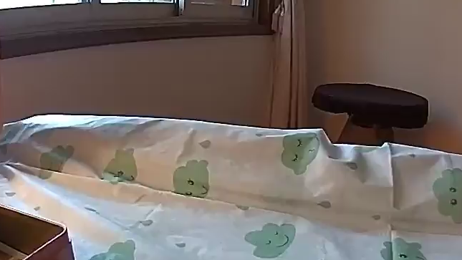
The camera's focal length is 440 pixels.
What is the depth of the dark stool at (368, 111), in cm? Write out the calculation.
Physical size ≈ 57.7 cm
Edges: (312, 100), (425, 123)
Size in the image = √((425 − 312)² + (123 − 100)²) = 115 px
Distance = focal length × physical size ÷ size in the image = 440 × 57.7 ÷ 115 = 220.8 cm
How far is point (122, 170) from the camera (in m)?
0.493
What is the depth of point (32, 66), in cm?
121.0
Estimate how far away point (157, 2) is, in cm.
176.1
